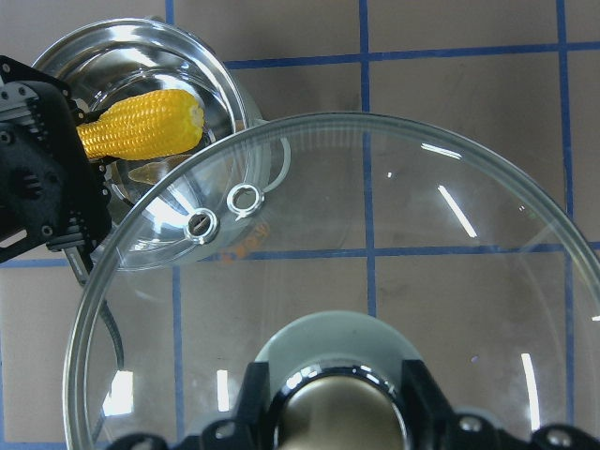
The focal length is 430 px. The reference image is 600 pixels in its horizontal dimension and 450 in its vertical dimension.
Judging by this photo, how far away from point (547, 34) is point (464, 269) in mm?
295

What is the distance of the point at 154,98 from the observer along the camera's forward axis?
340 mm

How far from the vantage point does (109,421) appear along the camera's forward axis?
0.21m

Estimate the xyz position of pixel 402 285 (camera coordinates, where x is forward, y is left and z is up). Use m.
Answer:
(0.517, -0.116, -0.076)

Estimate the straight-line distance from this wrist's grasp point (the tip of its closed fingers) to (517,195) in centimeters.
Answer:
11.4

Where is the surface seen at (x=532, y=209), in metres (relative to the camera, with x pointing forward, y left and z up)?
(0.191, -0.100, 0.006)

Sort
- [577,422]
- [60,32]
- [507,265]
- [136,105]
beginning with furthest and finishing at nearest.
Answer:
1. [60,32]
2. [507,265]
3. [577,422]
4. [136,105]

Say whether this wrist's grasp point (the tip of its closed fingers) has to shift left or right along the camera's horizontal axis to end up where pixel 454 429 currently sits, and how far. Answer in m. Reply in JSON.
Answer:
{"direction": "right", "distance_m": 0.026}

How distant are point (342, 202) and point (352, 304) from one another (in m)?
0.12

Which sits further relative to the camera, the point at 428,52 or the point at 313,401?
the point at 428,52

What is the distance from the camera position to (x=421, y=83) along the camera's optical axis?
1.701ft

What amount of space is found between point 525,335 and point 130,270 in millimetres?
451

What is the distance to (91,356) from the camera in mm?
205

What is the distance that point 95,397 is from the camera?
0.20 meters

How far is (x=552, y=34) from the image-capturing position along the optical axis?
1.668 ft

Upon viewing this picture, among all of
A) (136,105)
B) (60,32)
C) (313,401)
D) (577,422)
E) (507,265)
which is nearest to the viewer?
(313,401)

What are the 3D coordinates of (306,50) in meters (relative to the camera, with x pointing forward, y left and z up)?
(0.526, -0.001, 0.209)

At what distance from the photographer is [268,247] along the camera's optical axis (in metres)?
0.53

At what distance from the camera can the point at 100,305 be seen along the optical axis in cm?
20.7

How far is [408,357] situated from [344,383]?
30 millimetres

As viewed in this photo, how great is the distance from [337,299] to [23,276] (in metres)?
0.40

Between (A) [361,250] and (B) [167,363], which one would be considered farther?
(A) [361,250]

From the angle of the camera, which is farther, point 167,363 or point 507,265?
point 507,265

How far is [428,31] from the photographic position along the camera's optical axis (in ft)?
1.70

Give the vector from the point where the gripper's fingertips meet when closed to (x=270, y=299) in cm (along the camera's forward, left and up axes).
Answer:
(34.9, 5.2, -3.1)

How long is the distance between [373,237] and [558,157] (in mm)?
237

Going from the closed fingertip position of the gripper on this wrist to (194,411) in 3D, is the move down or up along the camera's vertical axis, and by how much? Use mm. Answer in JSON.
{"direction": "down", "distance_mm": 138}
